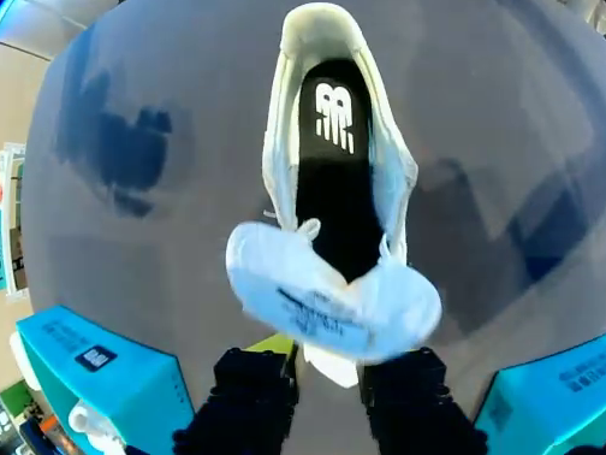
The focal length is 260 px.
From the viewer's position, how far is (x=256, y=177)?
239mm

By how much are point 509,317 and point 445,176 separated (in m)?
0.179

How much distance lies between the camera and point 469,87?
0.195 meters

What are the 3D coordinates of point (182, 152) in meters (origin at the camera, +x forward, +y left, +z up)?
(0.252, 0.136, 0.082)

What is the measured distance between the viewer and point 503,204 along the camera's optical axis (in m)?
0.199

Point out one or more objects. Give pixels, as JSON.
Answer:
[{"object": "white tongue", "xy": [333, 297]}]

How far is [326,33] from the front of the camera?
0.123 m

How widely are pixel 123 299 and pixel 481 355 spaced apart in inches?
18.40

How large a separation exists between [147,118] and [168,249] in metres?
0.169

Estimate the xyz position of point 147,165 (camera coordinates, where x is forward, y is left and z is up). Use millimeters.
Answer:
(262, 192, 74)

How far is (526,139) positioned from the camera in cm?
18.7

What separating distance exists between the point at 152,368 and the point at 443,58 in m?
0.490

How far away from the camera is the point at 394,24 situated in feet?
0.665

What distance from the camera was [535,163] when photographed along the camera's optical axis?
0.187 meters

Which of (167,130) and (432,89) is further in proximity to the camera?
(167,130)

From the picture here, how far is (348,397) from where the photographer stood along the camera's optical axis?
24.0cm

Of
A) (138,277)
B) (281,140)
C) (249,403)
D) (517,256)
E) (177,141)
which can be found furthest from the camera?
(138,277)

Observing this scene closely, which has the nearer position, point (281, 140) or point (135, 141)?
point (281, 140)
